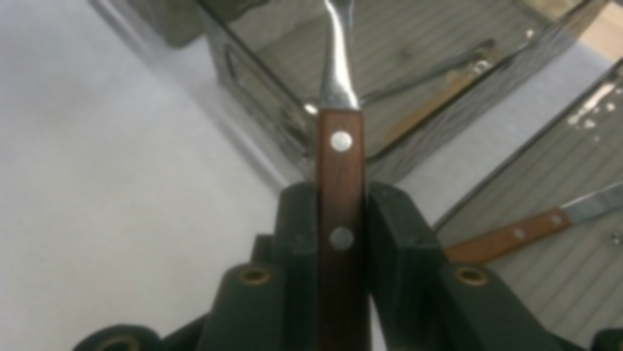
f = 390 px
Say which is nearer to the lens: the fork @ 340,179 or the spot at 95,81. The fork @ 340,179.
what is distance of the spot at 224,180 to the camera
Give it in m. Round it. Roughly 0.26 meters.
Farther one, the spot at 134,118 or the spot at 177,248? The spot at 134,118.
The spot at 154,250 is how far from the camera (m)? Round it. Roughly 0.23 meters.
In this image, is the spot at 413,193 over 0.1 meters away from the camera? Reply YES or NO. YES.
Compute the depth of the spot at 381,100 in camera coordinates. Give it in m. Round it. Roughly 0.29 meters.
